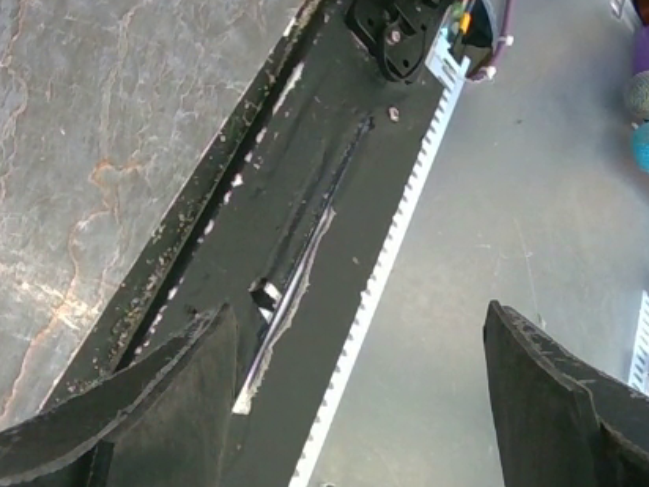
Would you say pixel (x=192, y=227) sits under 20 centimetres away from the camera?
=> No.
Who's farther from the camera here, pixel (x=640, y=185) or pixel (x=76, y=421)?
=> Pixel (x=640, y=185).
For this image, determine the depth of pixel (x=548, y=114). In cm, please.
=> 62.4 centimetres.
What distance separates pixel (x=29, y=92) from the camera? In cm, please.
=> 31.6 centimetres.
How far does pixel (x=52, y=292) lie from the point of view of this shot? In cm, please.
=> 31.2 centimetres.
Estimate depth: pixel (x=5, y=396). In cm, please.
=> 29.4 centimetres.
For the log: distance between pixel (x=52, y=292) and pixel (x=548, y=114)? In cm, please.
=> 47.6 centimetres.
